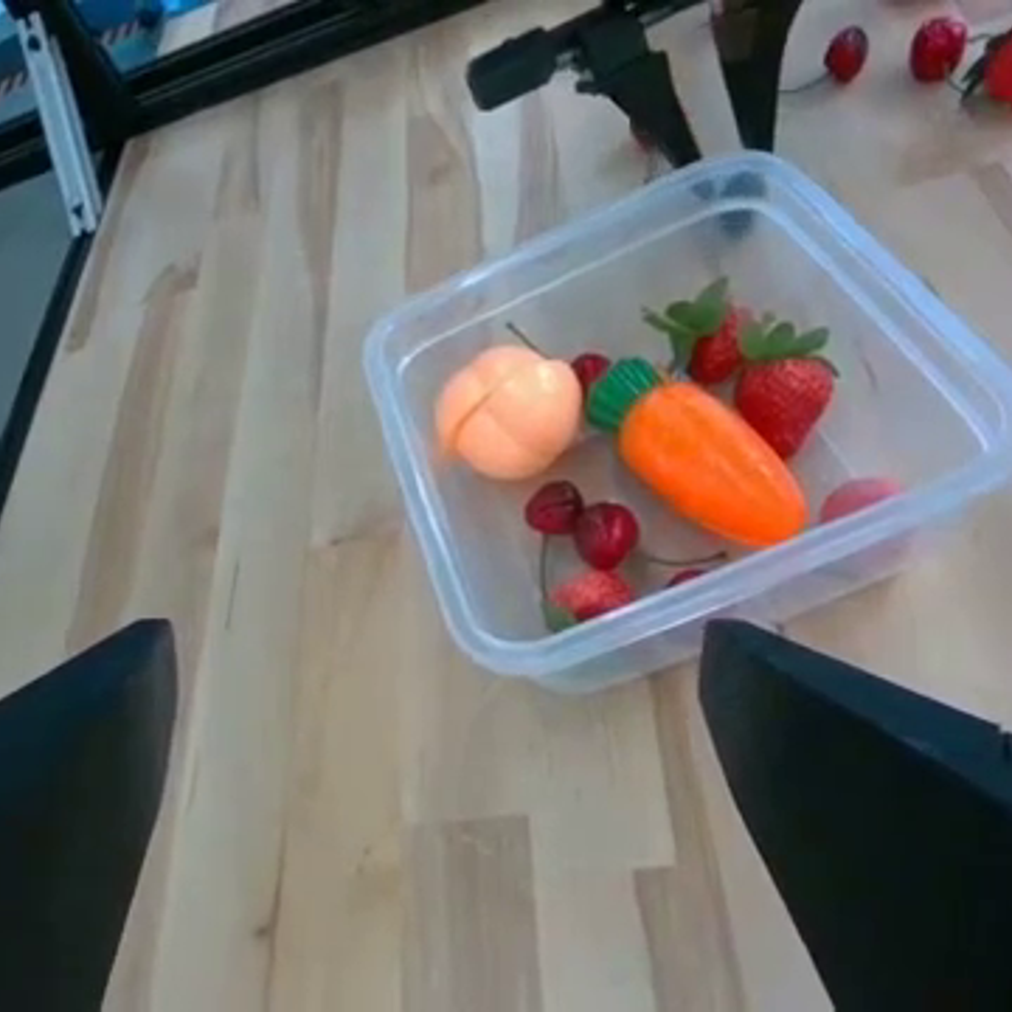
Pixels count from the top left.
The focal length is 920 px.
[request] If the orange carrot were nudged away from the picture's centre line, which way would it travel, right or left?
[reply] right
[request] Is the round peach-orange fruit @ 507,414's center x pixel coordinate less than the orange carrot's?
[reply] yes
